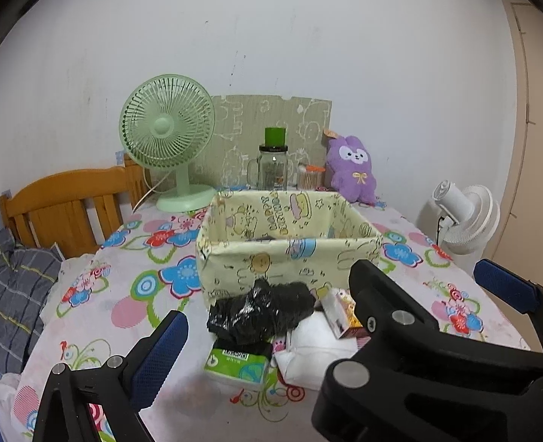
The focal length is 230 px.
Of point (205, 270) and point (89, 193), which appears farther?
point (89, 193)

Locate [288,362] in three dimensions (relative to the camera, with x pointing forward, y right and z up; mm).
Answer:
(173, 14, -121)

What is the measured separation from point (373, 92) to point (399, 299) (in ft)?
2.499

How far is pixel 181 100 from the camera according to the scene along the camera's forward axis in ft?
1.303

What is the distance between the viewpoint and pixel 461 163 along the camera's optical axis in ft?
2.407

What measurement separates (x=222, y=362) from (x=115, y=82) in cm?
79.8

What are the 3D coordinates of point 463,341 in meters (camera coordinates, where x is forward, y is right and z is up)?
(0.040, 0.052, -0.031)

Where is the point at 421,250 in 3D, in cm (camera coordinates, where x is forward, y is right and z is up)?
(38.7, 29.4, -5.1)

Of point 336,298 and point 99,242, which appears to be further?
point 99,242

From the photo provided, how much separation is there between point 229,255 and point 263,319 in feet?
0.214

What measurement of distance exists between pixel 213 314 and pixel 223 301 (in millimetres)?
18

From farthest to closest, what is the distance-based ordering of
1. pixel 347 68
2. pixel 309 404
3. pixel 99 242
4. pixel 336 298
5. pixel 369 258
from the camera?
pixel 99 242, pixel 347 68, pixel 369 258, pixel 336 298, pixel 309 404

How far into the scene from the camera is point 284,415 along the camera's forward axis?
0.144 meters

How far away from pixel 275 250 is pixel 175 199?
0.423 m

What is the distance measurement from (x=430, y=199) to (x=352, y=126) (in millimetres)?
460

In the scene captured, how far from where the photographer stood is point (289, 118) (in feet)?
2.100

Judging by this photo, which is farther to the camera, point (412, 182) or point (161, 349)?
point (412, 182)

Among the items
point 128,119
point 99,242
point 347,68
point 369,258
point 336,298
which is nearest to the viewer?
point 336,298

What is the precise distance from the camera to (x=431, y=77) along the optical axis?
0.584m

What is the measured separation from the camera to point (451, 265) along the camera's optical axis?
1.121 feet

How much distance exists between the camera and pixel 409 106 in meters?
0.637

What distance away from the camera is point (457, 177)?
0.761 meters

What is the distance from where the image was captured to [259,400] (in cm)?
15.7
